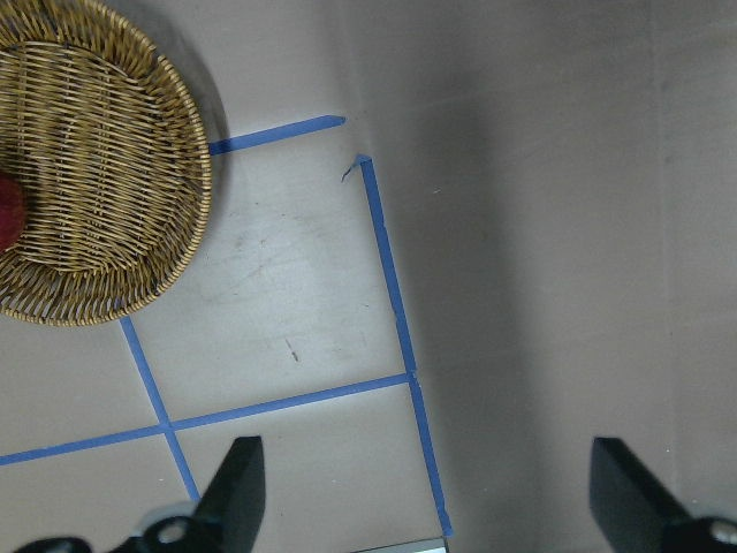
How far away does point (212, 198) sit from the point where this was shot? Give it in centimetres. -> about 44.4cm
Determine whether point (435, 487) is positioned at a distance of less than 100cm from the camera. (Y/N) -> Y
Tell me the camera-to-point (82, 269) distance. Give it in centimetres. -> about 45.1cm
